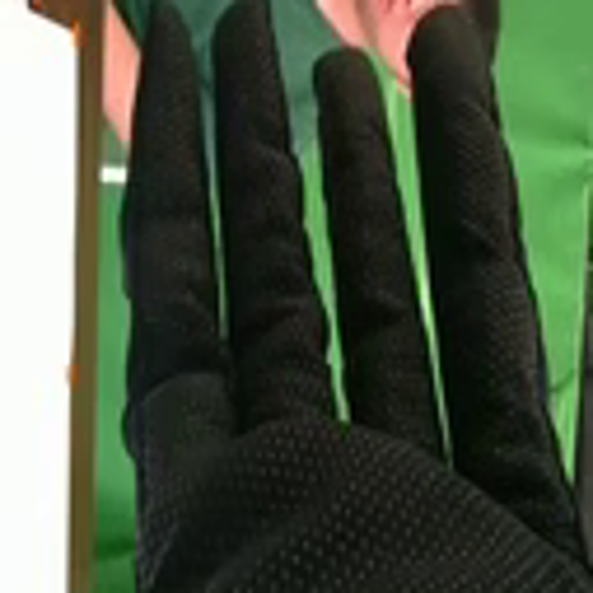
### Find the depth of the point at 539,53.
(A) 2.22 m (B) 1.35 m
B

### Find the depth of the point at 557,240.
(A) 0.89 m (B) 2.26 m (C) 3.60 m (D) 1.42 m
D

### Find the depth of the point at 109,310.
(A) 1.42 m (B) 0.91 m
A

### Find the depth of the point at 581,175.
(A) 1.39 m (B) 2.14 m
A

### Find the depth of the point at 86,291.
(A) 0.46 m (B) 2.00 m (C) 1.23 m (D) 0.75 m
A

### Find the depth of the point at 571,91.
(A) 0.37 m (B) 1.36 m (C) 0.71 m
B

